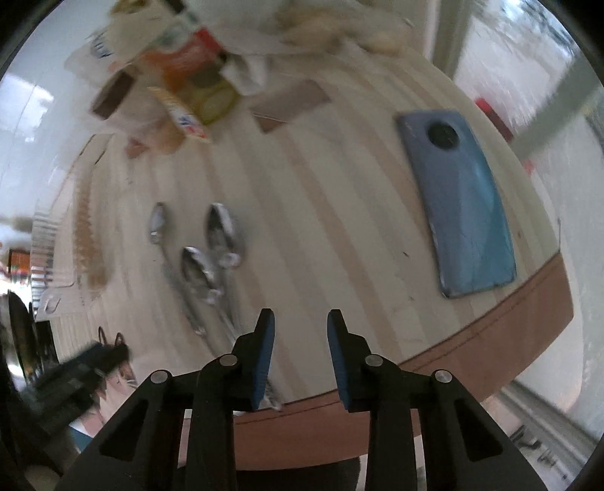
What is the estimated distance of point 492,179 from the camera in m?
0.133

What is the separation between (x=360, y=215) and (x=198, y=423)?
158mm

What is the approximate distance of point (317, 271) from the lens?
0.559 feet

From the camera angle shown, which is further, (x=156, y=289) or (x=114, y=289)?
(x=114, y=289)

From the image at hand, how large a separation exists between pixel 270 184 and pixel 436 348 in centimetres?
18.4

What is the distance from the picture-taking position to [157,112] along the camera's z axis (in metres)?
0.175

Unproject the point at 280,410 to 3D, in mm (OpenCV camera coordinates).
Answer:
(-18, 128, 164)

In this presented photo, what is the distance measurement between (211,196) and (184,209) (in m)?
0.036

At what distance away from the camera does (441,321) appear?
0.465 ft

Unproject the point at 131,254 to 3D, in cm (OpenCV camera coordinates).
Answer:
(-20.8, -0.3, 22.9)

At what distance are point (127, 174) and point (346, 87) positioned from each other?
0.311 meters

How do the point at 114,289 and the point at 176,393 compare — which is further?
the point at 114,289

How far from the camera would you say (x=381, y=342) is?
153mm

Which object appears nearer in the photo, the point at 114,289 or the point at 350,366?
the point at 350,366

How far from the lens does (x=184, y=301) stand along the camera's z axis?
0.198m

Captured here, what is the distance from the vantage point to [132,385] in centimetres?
21.2

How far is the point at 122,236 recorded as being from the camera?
0.784 ft
